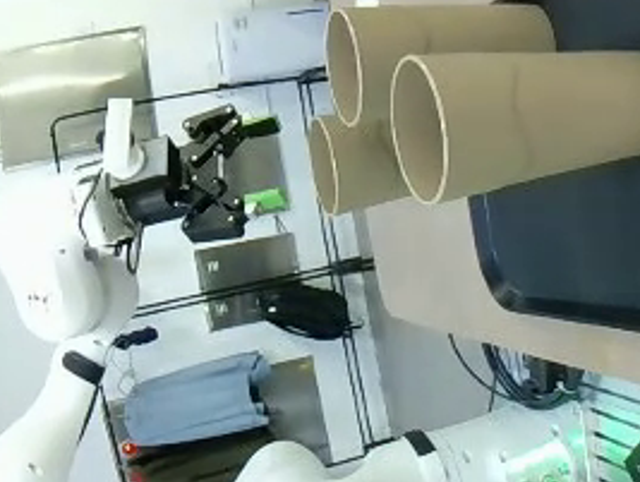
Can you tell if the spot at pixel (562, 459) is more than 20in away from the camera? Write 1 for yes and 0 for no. 1
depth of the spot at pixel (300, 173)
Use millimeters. 4513mm.
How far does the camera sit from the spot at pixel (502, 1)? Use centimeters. 66cm.
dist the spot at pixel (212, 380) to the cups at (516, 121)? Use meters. 3.88m.
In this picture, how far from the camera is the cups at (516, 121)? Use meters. 0.46m.
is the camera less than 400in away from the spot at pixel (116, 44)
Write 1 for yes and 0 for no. 1
